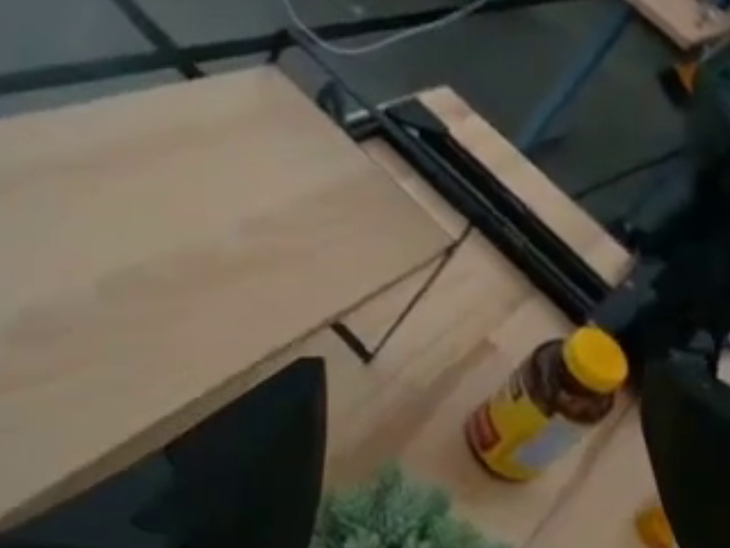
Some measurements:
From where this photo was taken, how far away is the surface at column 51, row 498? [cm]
30cm
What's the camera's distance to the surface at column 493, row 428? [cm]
57cm
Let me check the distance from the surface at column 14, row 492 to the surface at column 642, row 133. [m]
3.34m
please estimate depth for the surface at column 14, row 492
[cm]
29cm
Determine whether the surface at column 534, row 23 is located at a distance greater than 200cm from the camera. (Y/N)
Y
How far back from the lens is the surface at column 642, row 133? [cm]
324cm
